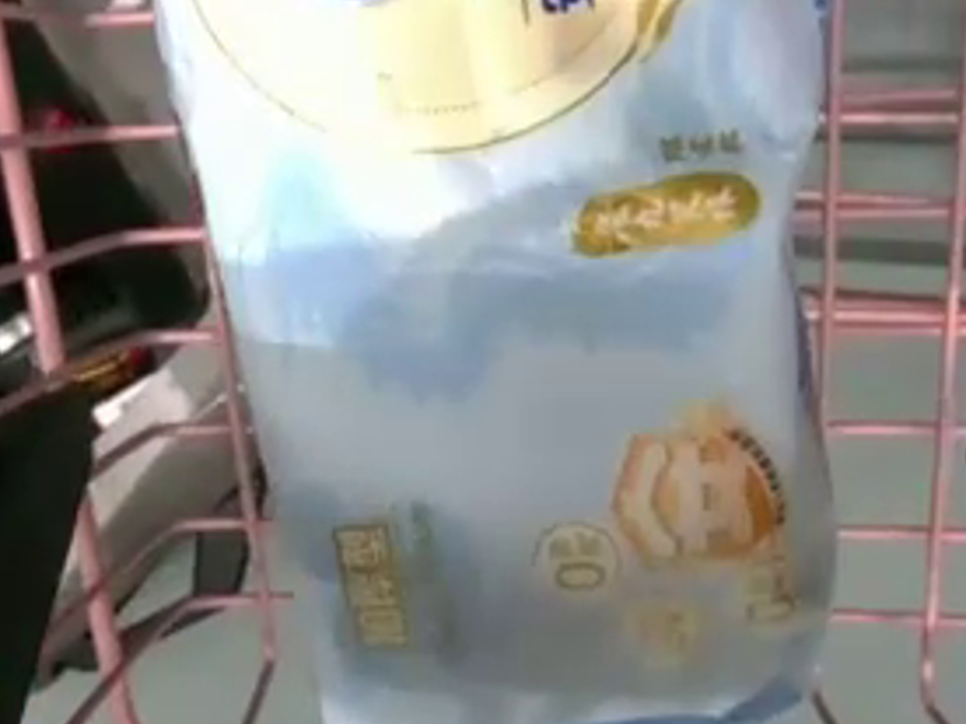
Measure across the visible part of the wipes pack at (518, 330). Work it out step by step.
Physical size ≈ 6.9 cm
Endpoints: (235, 334), (802, 326)
Size in the image = √((802 - 235)² + (334 - 326)²) = 567 px
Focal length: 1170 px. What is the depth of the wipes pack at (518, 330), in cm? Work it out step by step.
Distance = focal length · physical size / size in the image = 1170 · 6.9 / 567 = 14.2 cm
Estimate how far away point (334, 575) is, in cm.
15.1
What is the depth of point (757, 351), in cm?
13.7
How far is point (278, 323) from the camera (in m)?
0.145
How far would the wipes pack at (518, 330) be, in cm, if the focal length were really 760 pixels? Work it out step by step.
Distance = focal length · physical size / size in the image = 760 · 6.9 / 567 = 9.2 cm
